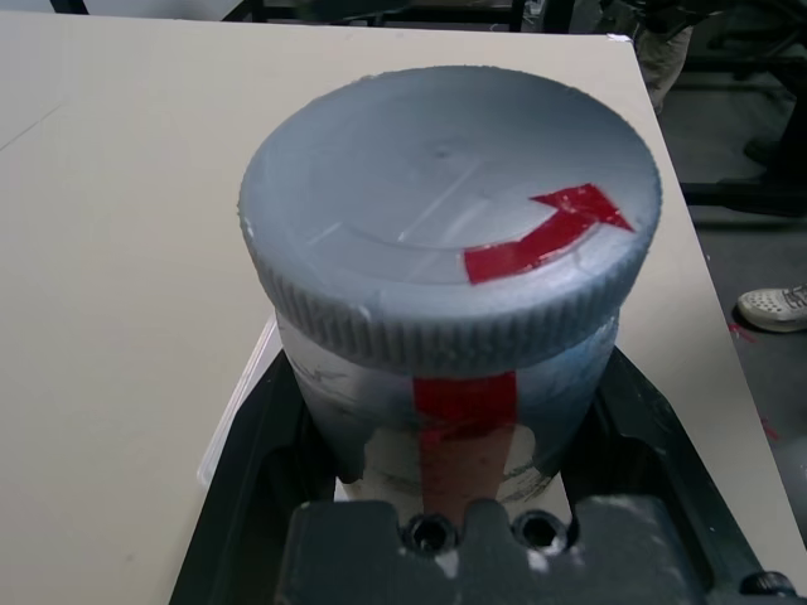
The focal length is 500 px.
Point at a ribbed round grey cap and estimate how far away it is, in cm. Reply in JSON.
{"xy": [449, 221], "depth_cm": 6.0}
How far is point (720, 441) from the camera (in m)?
0.25
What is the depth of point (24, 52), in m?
0.57
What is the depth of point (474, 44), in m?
0.60
